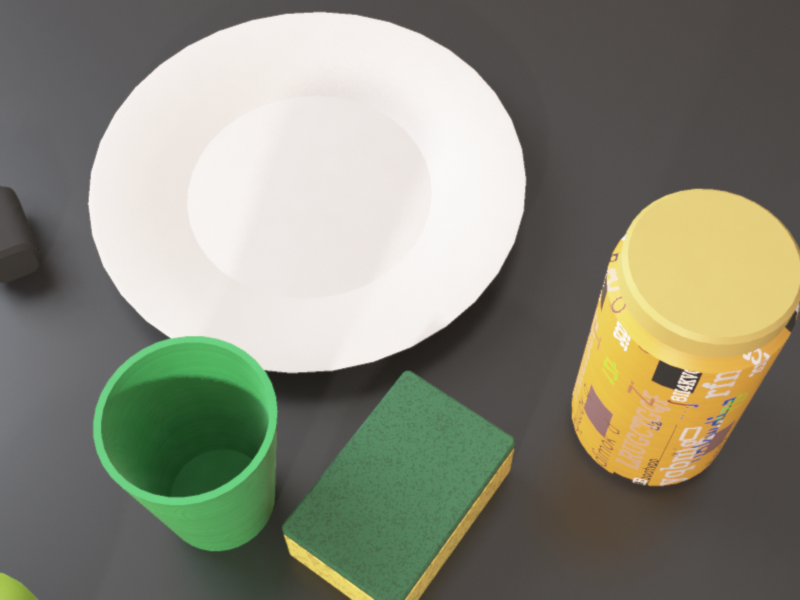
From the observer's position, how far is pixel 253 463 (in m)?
0.454

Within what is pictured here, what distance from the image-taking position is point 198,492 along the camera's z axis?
54.3cm

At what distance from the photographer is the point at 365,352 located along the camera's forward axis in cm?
56.2

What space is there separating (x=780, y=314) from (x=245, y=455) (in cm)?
25.7

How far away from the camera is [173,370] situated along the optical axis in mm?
494

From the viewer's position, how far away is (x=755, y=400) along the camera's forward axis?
0.567m

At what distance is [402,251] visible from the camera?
0.606 m

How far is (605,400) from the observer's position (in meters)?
0.497

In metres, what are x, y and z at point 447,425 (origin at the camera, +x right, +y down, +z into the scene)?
(0.021, 0.057, 0.524)

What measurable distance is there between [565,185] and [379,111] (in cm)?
11.2

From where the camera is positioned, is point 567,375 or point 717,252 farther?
point 567,375

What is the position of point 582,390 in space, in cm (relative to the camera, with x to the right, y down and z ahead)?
(8.2, 4.1, 52.5)

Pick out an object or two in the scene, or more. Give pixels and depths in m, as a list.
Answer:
- jar (684, 333): 0.422 m
- cup (193, 438): 0.539 m

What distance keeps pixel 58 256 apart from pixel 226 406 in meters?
0.155

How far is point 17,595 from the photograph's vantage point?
1.565 ft

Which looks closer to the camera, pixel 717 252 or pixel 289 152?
pixel 717 252

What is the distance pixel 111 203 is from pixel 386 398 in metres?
0.190
